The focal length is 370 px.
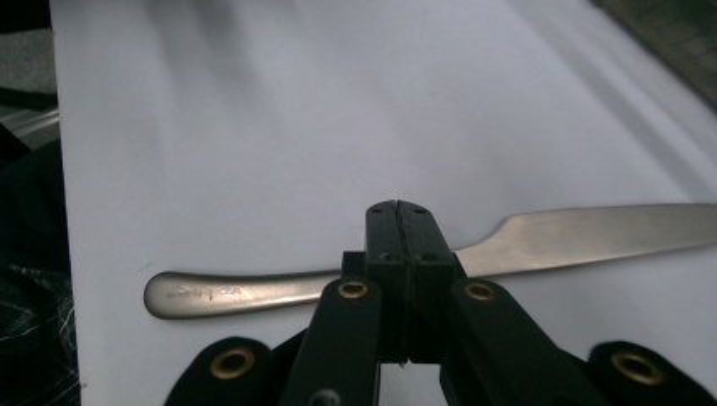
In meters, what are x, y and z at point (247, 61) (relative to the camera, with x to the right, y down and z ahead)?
(-0.056, -0.072, 0.187)

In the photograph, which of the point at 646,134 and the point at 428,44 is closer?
the point at 646,134

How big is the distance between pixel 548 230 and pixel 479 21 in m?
0.107

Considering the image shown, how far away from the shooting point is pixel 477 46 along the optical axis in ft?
0.557

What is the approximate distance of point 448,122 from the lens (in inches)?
6.18

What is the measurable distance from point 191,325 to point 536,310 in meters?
0.125

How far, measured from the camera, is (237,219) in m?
0.154

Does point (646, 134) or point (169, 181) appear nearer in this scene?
point (646, 134)

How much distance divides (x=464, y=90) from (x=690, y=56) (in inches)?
3.34

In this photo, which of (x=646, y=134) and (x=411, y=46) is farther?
(x=411, y=46)

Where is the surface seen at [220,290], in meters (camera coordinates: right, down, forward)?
(-0.051, 0.032, 0.136)

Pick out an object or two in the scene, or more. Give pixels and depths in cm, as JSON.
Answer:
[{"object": "table knife", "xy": [489, 256], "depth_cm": 13.1}]

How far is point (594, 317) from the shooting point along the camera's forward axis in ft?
0.396

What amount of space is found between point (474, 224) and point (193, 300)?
108mm

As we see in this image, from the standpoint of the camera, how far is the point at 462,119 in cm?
15.6

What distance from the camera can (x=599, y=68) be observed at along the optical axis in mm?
156

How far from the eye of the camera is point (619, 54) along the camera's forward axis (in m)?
0.156

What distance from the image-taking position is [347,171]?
0.509 feet
